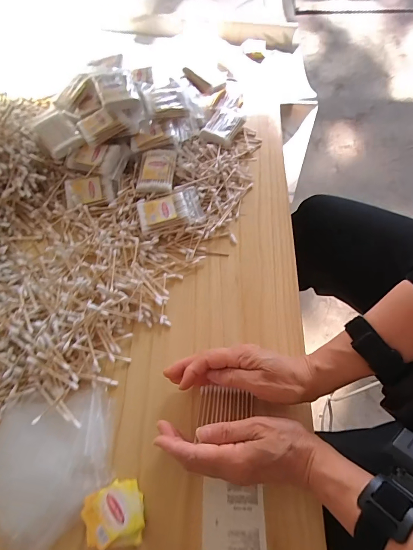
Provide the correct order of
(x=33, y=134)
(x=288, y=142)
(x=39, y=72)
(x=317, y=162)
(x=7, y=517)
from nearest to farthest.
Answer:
(x=7, y=517), (x=33, y=134), (x=288, y=142), (x=317, y=162), (x=39, y=72)

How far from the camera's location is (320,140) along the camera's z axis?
4.005 feet

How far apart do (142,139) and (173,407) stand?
0.387 m

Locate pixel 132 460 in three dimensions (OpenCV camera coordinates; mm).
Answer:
(-82, 204, 353)

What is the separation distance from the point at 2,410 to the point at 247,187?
442 mm

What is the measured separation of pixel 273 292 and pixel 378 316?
0.483ft

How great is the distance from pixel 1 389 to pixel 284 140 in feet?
2.308

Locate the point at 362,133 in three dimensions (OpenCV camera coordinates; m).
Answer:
(0.596, -0.539, 1.218)

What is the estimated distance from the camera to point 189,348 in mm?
406

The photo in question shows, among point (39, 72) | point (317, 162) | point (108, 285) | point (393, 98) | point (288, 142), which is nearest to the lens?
point (108, 285)

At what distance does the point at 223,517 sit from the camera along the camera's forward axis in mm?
319

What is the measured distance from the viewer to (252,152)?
0.535m

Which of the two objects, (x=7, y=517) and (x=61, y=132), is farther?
(x=61, y=132)

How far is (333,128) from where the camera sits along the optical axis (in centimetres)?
122.3

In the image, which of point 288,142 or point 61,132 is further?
point 288,142

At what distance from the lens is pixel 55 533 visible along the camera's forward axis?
0.309 meters

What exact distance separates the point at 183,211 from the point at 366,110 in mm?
1198

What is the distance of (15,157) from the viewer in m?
0.477

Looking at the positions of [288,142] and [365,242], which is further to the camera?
[288,142]

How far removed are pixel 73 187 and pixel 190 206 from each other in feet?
0.604

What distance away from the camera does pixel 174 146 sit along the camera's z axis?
0.498m

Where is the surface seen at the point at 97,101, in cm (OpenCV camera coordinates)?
(-17.0, -27.2, 50.0)

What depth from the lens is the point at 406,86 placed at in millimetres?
1285
